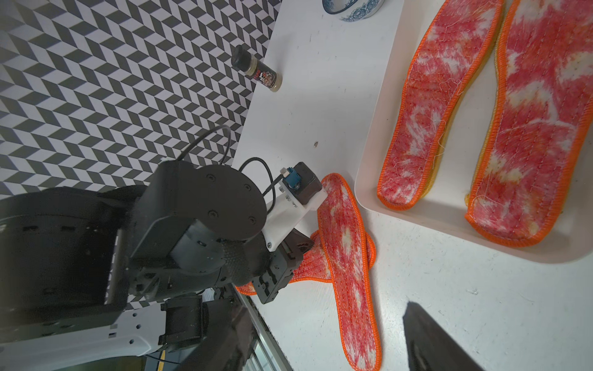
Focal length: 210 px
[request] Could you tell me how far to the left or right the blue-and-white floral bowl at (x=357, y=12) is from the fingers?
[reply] right 6.6 cm
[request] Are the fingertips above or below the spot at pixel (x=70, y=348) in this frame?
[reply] above
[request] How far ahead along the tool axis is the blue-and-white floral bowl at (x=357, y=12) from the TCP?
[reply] around 32.2 cm
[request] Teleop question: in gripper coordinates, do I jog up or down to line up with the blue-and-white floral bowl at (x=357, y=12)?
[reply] up
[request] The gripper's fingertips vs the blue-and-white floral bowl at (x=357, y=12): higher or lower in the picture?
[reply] lower
